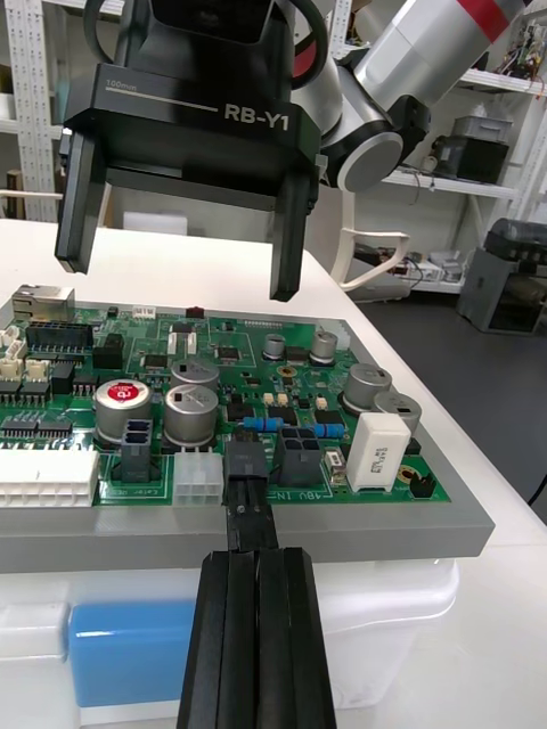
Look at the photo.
Operator: Need the farther of pixel 196,550 and pixel 505,556 from the camera. Answer in a sentence.
Robot: That's pixel 505,556.
Operator: camera to pixel 432,390 distance pls
Tell me briefly.
Robot: Estimated at 2.34 metres.
Operator: Estimate how far from the lens pixel 220,229 is. Answer in a sentence.
Robot: It's roughly 2.82 metres from the lens.
Operator: By how much does the camera's distance to pixel 492,362 exceed its distance to pixel 496,564? Tell me briefly.
Robot: 2.39 metres farther.
Operator: Depth estimate for pixel 380,221, please. Tell me briefly.
Robot: About 3.38 metres from the camera.
